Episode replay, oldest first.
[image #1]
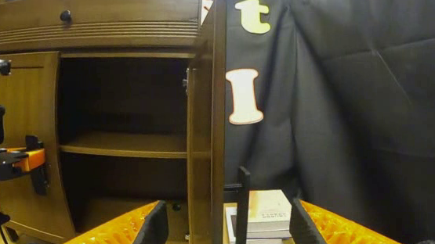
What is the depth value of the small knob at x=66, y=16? 43.8 cm
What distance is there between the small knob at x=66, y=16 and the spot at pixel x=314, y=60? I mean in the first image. 112.2 cm
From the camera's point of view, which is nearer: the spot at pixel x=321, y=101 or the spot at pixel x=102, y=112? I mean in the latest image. the spot at pixel x=102, y=112
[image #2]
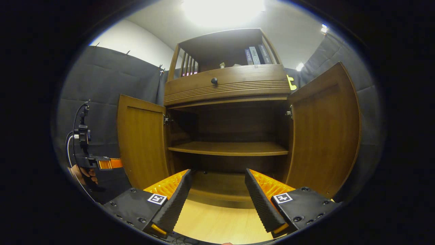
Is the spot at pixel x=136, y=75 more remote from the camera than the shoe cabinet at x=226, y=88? yes
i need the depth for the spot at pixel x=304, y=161 22.8 cm
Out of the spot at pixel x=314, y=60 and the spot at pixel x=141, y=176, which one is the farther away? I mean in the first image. the spot at pixel x=314, y=60
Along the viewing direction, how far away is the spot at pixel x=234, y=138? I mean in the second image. 74.8 cm
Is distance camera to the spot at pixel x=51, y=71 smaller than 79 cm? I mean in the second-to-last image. yes
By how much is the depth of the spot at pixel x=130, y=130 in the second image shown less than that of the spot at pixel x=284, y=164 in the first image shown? 85.5 cm
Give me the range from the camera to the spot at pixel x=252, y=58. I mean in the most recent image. 53.5 cm
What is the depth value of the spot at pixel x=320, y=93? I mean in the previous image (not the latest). 110.1 cm
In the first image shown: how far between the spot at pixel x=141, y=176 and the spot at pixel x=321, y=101 84.4 cm
